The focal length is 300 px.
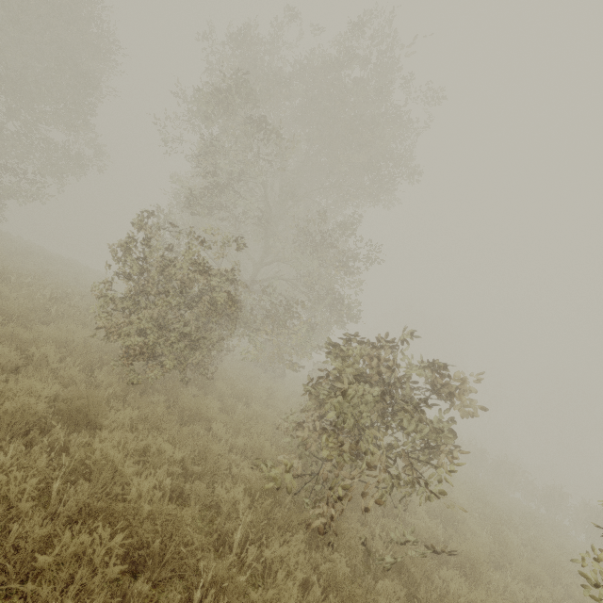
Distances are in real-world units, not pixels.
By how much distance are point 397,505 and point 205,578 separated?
5186 mm

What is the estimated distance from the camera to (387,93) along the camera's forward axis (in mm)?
13273

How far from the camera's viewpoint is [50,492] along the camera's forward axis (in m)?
3.49

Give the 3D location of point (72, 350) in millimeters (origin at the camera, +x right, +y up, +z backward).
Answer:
(-5193, -1098, -6824)

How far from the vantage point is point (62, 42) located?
651 inches

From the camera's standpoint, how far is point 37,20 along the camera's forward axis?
14.9 m

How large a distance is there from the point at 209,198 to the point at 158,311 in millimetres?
5985

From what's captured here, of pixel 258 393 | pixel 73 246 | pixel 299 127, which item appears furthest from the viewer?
pixel 73 246

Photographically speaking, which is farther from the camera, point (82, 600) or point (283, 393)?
point (283, 393)

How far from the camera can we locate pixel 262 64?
1440cm

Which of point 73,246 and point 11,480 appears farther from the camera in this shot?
point 73,246

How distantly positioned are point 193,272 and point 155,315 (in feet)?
4.50

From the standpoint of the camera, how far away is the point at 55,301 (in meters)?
9.52

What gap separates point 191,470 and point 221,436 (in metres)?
1.62

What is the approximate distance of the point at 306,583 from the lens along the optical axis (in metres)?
3.79

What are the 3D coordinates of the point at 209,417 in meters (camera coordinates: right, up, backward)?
(-2.13, -2.70, -7.00)

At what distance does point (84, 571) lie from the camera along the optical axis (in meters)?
2.44

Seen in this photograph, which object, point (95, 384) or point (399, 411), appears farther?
point (95, 384)

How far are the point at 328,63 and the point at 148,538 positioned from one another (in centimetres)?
1753

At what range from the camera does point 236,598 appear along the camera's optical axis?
9.41 feet

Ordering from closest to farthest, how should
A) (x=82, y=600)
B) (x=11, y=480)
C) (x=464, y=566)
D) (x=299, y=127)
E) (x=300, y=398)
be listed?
(x=82, y=600)
(x=11, y=480)
(x=464, y=566)
(x=300, y=398)
(x=299, y=127)

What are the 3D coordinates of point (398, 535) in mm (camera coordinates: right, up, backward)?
(1672, -4053, -5219)

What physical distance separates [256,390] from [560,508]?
17999 millimetres
